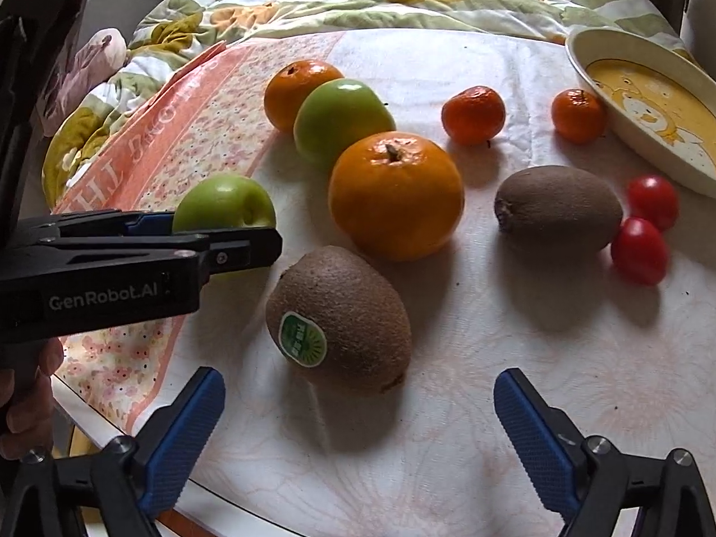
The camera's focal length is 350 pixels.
Sorting the kiwi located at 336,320 and the orange located at 395,188 by pixel row counted from the top, smallest first, which ends up first in the list: the kiwi or the orange located at 395,188?
A. the kiwi
B. the orange
Answer: B.
If the photo were rotated 90 degrees clockwise, which would be further right: the kiwi or the orange located at 395,188?
A. the kiwi
B. the orange
Answer: B.
